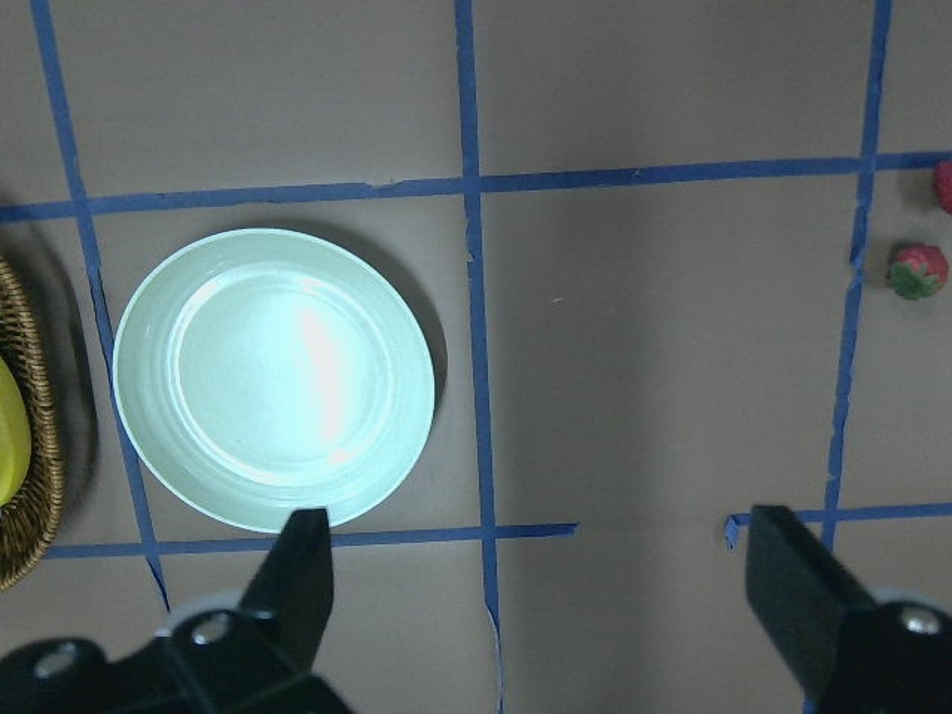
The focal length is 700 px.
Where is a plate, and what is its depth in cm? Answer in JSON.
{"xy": [272, 368], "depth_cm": 44.2}
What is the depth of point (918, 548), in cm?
49.1
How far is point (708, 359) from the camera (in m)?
0.45
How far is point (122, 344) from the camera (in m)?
0.42
